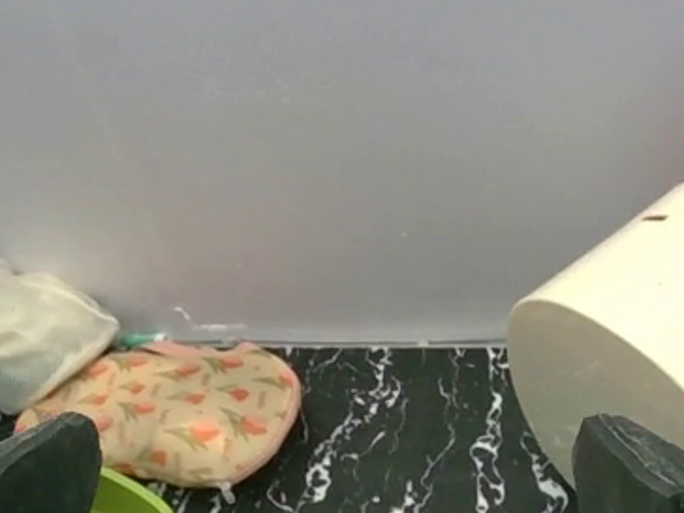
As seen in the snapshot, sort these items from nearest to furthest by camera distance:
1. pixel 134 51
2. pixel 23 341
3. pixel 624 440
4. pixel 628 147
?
1. pixel 624 440
2. pixel 628 147
3. pixel 134 51
4. pixel 23 341

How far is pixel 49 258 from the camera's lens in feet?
3.182

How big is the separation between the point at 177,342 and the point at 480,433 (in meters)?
0.402

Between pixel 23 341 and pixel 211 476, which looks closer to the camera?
pixel 211 476

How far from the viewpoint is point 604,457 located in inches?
4.98

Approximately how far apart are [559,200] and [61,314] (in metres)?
0.552

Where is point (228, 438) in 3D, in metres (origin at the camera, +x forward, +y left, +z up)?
(0.747, 0.104, -0.169)

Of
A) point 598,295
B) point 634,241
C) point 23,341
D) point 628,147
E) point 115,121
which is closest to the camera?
point 598,295

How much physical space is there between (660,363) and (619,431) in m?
0.365

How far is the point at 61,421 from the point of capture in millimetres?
134

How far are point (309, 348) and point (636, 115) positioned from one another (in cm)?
42.2

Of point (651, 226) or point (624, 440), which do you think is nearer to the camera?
point (624, 440)

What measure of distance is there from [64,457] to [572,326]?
436 mm

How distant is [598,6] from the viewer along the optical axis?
63.9cm

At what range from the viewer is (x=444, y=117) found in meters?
0.733

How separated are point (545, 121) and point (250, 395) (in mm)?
375

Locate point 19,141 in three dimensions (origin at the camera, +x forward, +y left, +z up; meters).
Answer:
(0.868, 0.331, 0.116)

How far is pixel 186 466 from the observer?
744 mm

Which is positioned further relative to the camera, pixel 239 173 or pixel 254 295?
pixel 254 295

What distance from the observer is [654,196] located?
725 mm

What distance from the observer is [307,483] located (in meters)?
0.759

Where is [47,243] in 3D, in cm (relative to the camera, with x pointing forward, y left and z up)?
(95.2, 33.5, 1.3)

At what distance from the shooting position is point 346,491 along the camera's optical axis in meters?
0.741
